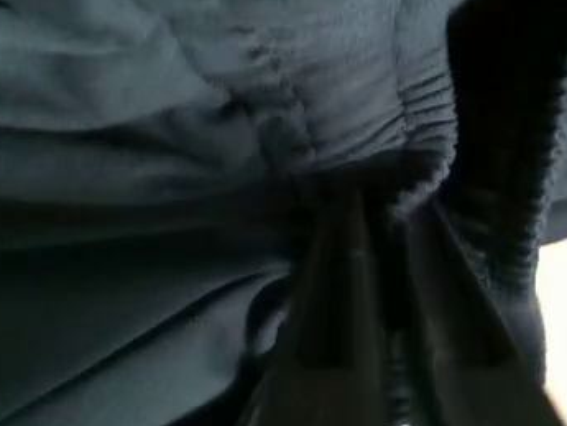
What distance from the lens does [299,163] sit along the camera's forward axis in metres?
0.13

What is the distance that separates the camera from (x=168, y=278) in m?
0.13

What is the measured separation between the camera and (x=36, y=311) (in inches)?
5.03

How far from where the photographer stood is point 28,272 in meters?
0.13

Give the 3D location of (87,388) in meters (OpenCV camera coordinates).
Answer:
(-0.049, 0.045, 0.141)

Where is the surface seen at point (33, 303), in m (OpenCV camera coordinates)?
(-0.056, 0.021, 0.127)

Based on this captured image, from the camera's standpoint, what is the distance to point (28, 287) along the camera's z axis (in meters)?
0.13

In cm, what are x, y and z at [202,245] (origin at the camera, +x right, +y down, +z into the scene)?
(-1.9, 0.8, 13.4)

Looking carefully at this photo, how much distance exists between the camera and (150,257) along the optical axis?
5.14 inches

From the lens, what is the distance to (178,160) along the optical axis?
0.12 metres

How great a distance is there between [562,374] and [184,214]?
137.7 centimetres

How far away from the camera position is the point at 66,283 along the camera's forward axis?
0.417 feet

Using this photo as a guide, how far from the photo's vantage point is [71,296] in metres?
0.13

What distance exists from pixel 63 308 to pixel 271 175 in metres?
0.06
